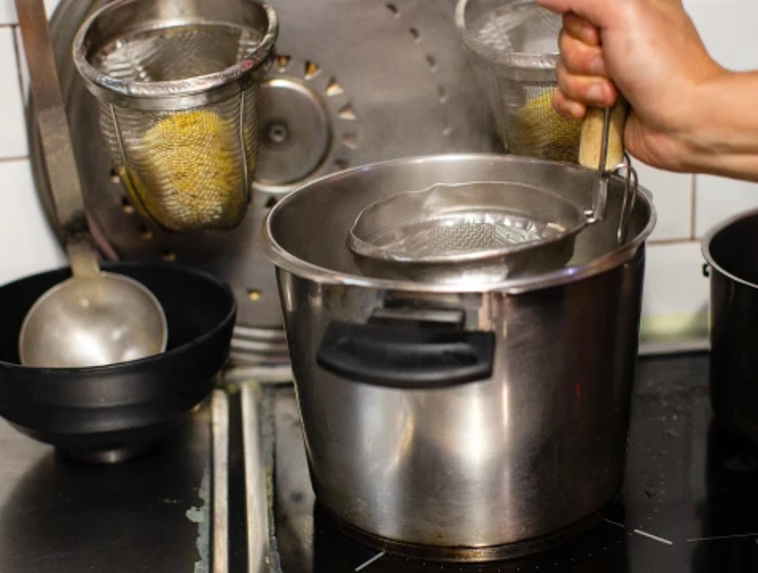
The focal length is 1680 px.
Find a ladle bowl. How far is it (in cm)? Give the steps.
Position in the image: (93, 323)
Edge pixels: (19, 335), (163, 312)
Size in the image = √((163 - 19)² + (335 - 312)²) = 146 px
Physical size ≈ 10.5 cm
Distance from the camera = focal length × physical size / size in the image = 1680 × 10.5 / 146 = 120.8 cm
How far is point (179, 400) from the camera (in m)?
1.149
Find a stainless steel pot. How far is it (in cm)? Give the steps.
Position in the image: (459, 368)
Edge pixels: (306, 187), (583, 518)
Size in the image = √((583 - 306)² + (518 - 187)²) = 432 px
Physical size ≈ 26.2 cm
Distance from the camera = focal length × physical size / size in the image = 1680 × 26.2 / 432 = 101.9 cm
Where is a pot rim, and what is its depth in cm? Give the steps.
Position in the image: (445, 287)
Edge pixels: (260, 239), (642, 242)
Size in the image = √((642 - 260)² + (242 - 239)²) = 382 px
Physical size ≈ 22.6 cm
Distance from the camera = focal length × physical size / size in the image = 1680 × 22.6 / 382 = 99.4 cm
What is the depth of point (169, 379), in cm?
113.2
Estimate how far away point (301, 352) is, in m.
1.045
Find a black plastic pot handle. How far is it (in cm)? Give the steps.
Position in the image: (406, 355)
Edge pixels: (317, 352), (491, 358)
Size in the image = √((491 - 317)² + (358 - 352)²) = 174 px
Physical size ≈ 10.1 cm
Distance from the camera = focal length × physical size / size in the image = 1680 × 10.1 / 174 = 97.5 cm
